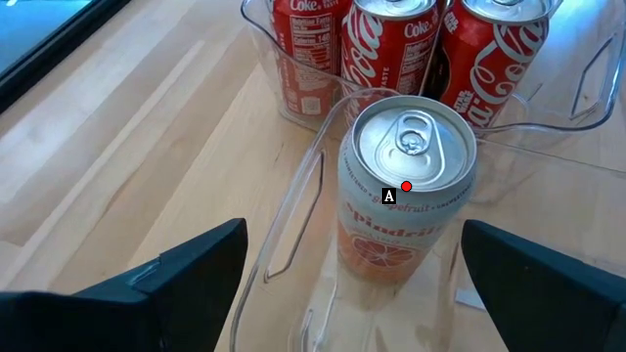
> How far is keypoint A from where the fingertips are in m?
0.038
